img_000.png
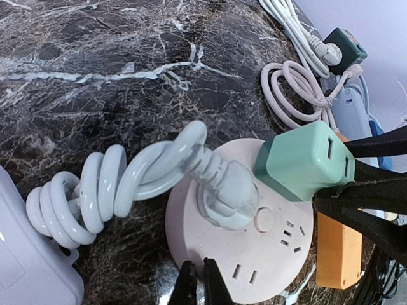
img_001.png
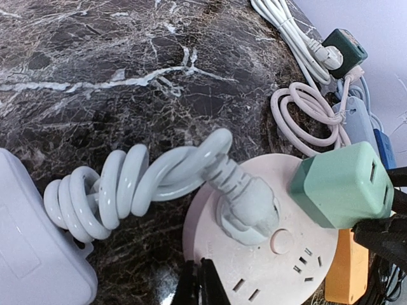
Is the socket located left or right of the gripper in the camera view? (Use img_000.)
right
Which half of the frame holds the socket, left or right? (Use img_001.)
right
